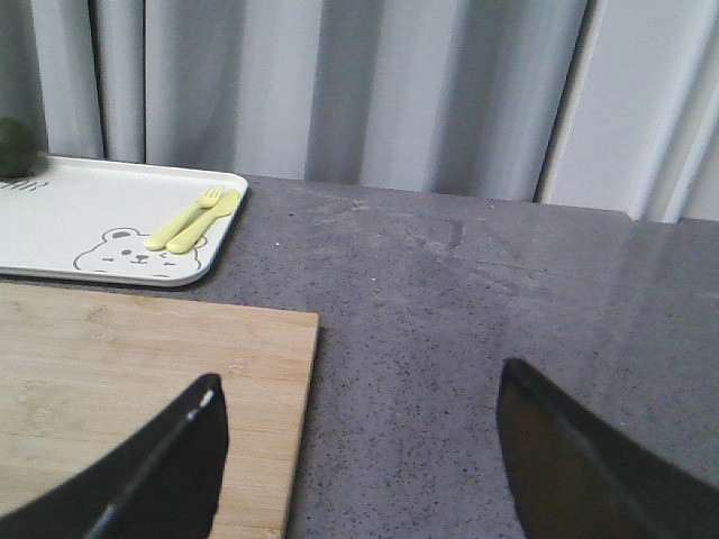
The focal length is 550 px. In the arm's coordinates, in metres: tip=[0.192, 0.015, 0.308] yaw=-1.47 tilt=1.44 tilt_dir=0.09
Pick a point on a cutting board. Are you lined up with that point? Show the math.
Cutting board: at (93, 362)
Where the gripper would land, going straight down: below the picture
Offset right in the picture ≈ -0.176 m
Offset up in the picture ≈ 0.219 m
Picture right, in the arm's axes = (cos(yaw), sin(yaw)) = (cos(-1.47), sin(-1.47)) = (0.101, -0.995)
Picture up, in the arm's axes = (-sin(yaw), cos(yaw)) = (0.995, 0.101)
Move = offset right * picture right + offset up * picture up = -0.176 * (0.101, -0.995) + 0.219 * (0.995, 0.101) = (0.200, 0.197) m
New position = tip + move = (0.192, 0.015) + (0.200, 0.197) = (0.392, 0.212) m
Distance to move = sqrt(0.200^2 + 0.197^2) = 0.281 m
Lined up (within 0.02 m)? 0.281 >= 0.02, so no
